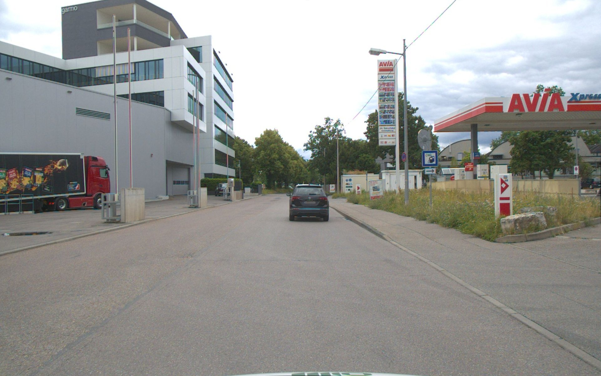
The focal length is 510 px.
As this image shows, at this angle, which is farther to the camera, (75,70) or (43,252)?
(75,70)

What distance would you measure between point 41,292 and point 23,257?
441 centimetres

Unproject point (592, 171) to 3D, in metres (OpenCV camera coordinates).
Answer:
(42.02, -1.83, 74.10)

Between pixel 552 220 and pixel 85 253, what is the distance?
11.7 meters

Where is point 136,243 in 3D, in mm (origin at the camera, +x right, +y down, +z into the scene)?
(-4494, 1475, 13440)

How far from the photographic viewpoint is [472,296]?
7023 mm

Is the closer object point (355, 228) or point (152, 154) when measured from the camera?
point (355, 228)

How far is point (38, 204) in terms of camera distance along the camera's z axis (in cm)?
3345

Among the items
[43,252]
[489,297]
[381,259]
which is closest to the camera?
[489,297]

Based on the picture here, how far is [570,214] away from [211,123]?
64.6 metres

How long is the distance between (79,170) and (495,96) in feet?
94.2

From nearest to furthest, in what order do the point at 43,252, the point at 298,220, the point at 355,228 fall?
the point at 43,252
the point at 355,228
the point at 298,220

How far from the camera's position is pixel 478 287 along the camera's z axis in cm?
764

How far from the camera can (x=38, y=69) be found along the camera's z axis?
205 feet

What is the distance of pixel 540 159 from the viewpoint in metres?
72.9

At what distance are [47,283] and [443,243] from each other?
8.78 metres

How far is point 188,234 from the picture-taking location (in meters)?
15.9

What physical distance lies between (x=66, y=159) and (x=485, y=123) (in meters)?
28.8

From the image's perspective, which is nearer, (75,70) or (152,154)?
(152,154)

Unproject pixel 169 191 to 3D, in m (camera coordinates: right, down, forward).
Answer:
(-17.17, 0.85, 63.64)

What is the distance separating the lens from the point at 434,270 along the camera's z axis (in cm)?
921

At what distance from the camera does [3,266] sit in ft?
31.7

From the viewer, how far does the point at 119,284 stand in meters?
7.82
